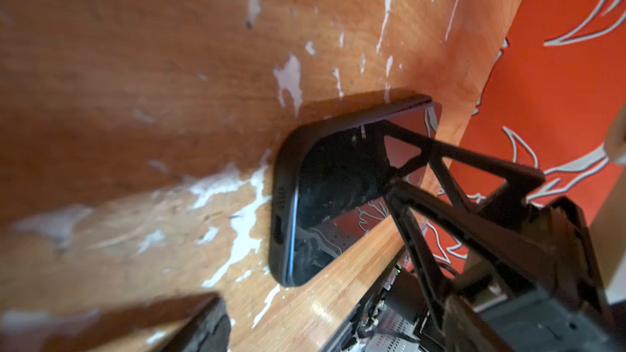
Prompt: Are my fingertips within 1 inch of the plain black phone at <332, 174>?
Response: No.

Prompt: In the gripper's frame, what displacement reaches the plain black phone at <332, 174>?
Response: Right 0.1 cm, then up 3.7 cm, then forward 3.3 cm.

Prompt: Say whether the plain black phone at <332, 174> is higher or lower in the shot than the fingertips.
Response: Higher.

